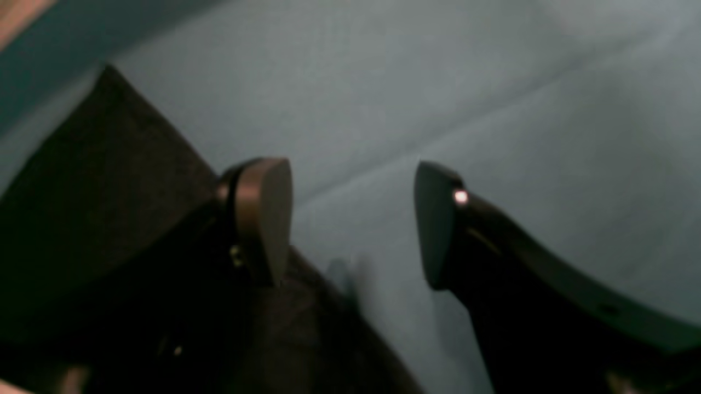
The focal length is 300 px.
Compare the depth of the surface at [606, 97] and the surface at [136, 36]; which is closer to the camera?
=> the surface at [606, 97]
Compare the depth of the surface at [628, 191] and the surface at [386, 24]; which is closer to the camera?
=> the surface at [628, 191]
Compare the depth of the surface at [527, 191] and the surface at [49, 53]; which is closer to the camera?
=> the surface at [527, 191]
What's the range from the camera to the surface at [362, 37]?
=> about 19.8 cm
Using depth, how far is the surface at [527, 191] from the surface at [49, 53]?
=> about 34.6 cm
